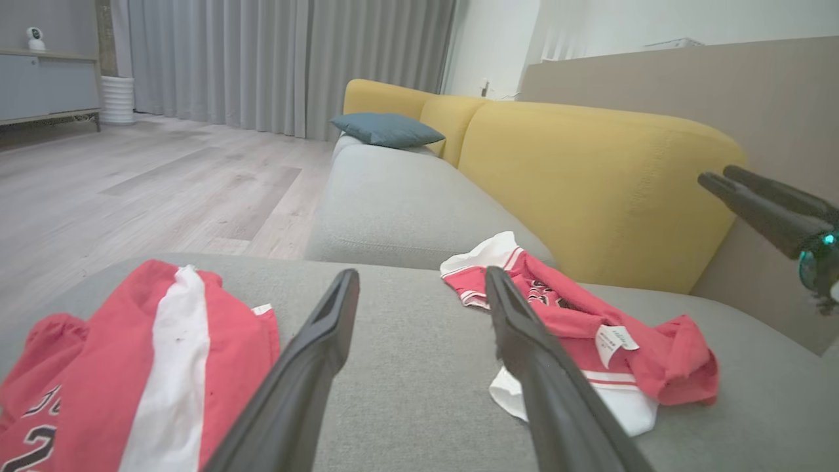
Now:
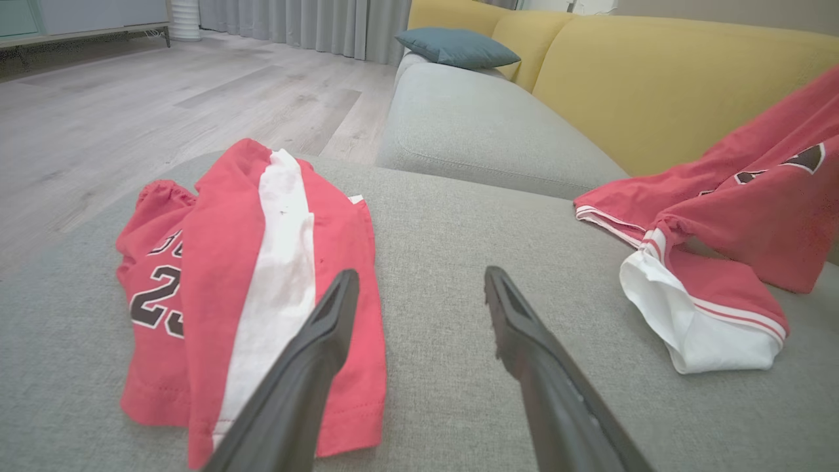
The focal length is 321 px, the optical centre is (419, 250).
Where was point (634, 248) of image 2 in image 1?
hidden
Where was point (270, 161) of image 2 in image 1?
[174, 280]
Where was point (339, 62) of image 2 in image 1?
[280, 141]
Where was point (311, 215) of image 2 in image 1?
[206, 340]
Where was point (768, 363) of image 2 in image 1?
[650, 423]
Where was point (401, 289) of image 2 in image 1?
hidden
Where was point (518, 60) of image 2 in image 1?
[443, 138]
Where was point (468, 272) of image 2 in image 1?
[372, 375]
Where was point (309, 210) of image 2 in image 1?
[208, 333]
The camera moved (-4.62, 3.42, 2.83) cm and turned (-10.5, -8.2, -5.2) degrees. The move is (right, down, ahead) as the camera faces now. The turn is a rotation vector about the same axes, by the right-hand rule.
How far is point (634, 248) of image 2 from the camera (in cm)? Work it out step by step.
Match in image 1: hidden, so can't triangulate
Estimated depth ≈ 34.0 cm
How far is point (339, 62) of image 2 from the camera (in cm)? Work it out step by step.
Match in image 1: (280, 141)
Lens distortion: small
Corrected for the turn = (280, 141) rotated by (10.5, 8.2, 5.2) degrees = (336, 67)
Disparity in y = 67 − 62 = 5 px, too small to triangulate
Estimated depth ≈ 287.9 cm
